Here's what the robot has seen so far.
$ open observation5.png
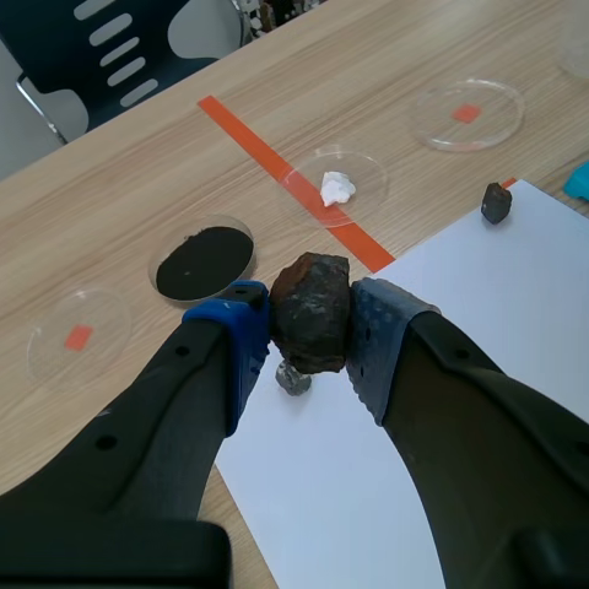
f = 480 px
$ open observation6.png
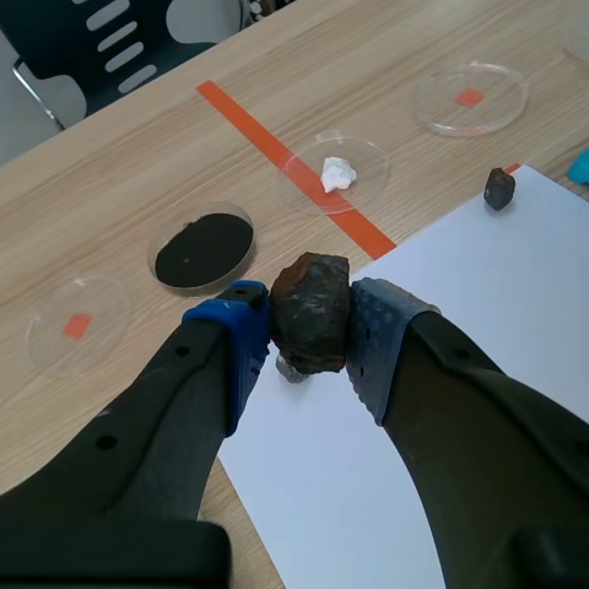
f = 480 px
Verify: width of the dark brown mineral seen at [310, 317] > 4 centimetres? no
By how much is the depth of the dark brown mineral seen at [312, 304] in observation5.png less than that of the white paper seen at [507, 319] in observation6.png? 15.4 centimetres
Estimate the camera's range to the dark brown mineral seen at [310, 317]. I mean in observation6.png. approximately 13.5 centimetres
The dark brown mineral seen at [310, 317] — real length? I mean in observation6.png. approximately 3.7 centimetres
